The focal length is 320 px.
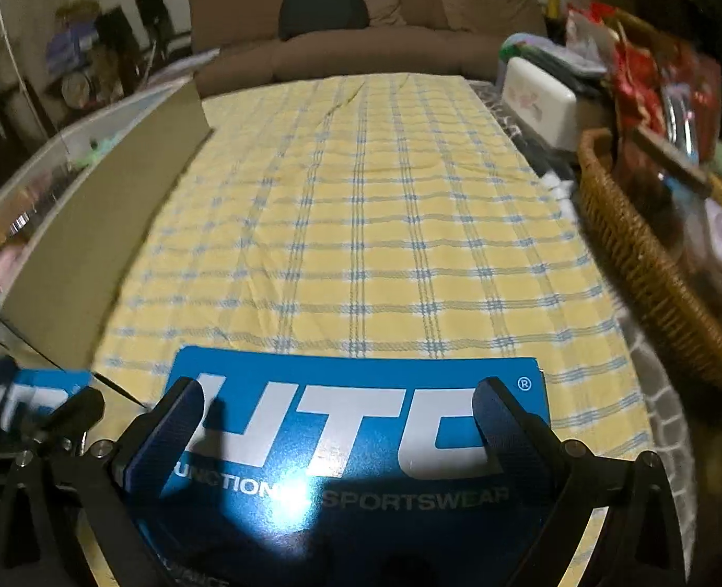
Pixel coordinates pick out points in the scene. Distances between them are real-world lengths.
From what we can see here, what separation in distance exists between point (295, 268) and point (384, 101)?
1.042 feet

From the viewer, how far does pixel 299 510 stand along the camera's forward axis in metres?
0.097

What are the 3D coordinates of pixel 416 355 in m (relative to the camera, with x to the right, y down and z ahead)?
(0.035, 0.038, 0.198)

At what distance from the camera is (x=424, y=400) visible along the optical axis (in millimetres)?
125

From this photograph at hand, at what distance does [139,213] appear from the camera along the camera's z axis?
267 mm

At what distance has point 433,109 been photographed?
0.392 m

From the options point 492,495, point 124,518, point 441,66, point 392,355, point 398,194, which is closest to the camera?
point 124,518

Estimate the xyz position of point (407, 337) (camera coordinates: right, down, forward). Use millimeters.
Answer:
(30, 29, 206)

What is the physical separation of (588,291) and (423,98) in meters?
0.367

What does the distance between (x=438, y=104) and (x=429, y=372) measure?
0.424 metres

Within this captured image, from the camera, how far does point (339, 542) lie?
8.8 cm

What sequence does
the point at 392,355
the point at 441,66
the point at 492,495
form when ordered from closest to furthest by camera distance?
the point at 492,495 < the point at 392,355 < the point at 441,66

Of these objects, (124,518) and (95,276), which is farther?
(95,276)

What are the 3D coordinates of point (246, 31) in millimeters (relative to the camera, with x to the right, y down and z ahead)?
(-486, -1187, 1024)

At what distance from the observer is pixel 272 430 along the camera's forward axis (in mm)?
117

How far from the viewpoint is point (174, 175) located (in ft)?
1.074

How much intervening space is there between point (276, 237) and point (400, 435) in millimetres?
199

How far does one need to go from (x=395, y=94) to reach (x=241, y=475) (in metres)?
0.504

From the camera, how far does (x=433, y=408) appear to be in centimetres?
12.2

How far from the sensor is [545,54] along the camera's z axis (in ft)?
0.922

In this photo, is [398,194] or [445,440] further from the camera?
[398,194]

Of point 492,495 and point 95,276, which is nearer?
point 492,495

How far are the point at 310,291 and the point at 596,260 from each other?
0.251 meters
